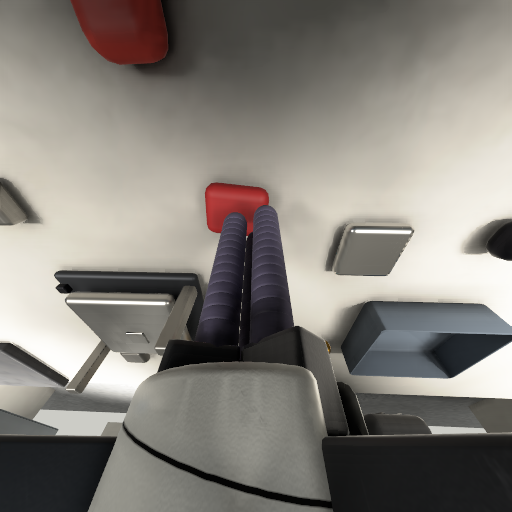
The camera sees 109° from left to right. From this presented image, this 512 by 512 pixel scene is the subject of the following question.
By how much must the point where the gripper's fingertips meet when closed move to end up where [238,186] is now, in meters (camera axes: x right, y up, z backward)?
(-0.012, 0.031, -0.011)

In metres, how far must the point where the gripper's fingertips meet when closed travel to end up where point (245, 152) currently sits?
0.058

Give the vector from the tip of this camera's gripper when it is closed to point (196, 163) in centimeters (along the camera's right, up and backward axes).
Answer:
(-4.8, 5.1, -1.3)

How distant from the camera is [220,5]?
0.102 meters

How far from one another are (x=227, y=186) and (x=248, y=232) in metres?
0.043

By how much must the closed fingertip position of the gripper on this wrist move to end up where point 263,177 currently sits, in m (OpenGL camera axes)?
(0.009, 0.042, -0.018)

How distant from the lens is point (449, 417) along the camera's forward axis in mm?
3018

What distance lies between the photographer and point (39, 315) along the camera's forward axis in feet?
0.966

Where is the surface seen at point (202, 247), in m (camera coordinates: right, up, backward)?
(-0.060, 0.010, -0.203)

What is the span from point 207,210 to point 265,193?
52mm

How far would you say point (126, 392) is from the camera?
2784mm

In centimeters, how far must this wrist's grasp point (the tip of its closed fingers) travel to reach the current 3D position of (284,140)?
6.8

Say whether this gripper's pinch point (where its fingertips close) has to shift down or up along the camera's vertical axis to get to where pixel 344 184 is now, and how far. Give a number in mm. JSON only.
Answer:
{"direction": "up", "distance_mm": 36}

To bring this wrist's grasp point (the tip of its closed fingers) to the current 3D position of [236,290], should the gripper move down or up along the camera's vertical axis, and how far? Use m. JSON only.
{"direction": "down", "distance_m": 0.042}

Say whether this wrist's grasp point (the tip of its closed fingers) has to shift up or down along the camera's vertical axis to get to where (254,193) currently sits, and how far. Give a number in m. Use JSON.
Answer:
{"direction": "up", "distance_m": 0.024}

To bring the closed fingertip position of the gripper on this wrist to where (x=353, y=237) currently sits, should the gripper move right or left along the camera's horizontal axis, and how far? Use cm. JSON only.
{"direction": "right", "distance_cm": 9.5}

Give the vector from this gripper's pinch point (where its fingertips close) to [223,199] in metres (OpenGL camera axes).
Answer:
(-0.024, 0.020, -0.009)

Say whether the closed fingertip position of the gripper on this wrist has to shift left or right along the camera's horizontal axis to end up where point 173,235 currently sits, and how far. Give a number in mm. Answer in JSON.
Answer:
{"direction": "left", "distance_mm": 87}

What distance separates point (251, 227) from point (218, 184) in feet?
0.146

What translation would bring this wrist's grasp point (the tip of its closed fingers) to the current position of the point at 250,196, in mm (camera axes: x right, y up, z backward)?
(-2, 22, -8)
